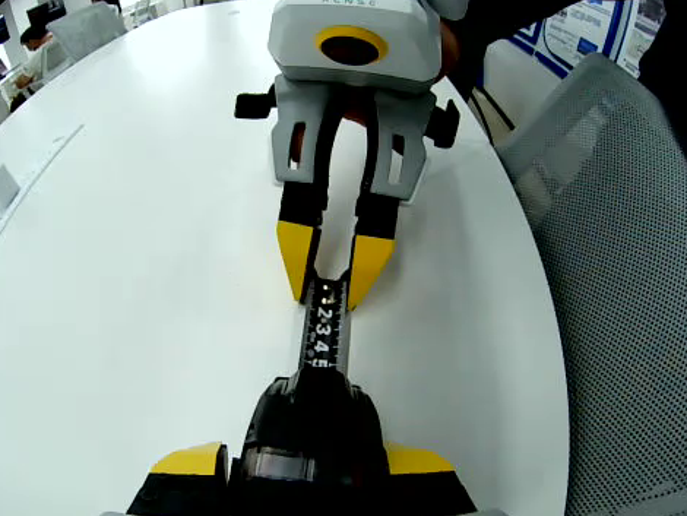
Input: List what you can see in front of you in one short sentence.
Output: I can see a white table, two grippers with yellow tips, a black tape measure, grey mesh chairs and a person in the background.
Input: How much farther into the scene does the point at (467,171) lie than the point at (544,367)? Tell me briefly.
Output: Estimated 11.4 centimetres.
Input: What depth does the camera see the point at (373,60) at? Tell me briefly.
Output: Looks like 11.2 centimetres.
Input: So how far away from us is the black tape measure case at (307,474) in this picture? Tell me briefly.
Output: 6.9 centimetres, roughly.
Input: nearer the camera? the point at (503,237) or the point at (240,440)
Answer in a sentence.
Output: The point at (240,440) is closer to the camera.
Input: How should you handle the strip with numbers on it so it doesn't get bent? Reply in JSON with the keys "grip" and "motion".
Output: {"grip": "hold the end lightly but firmly", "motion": "move slowly in a straight line, without twisting"}
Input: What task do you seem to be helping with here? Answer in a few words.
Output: Pulling out a tape measure
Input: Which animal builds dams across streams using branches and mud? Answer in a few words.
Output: The beaver
